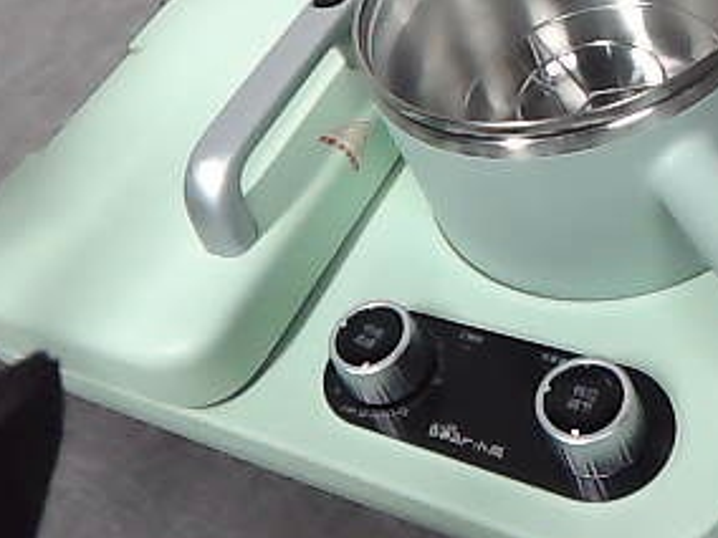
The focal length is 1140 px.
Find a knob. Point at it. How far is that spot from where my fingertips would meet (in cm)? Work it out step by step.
Where the fingertips would meet: pixel (418, 386), depth ≈ 12.3 cm
Knob: pixel (380, 354), depth ≈ 40.8 cm
Forward = object depth - fingertip depth = 40.8 - 12.3 = 28.5 cm
Right of the fingertips ≈ -1.1 cm
Down from the fingertips ≈ 5.7 cm
Distance = √(forward² + right² + down²) = √(28.5² + (-1.1)² + 5.7²) = 29.1 cm
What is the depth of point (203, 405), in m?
0.44
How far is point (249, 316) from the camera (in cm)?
43.6
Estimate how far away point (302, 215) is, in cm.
45.8
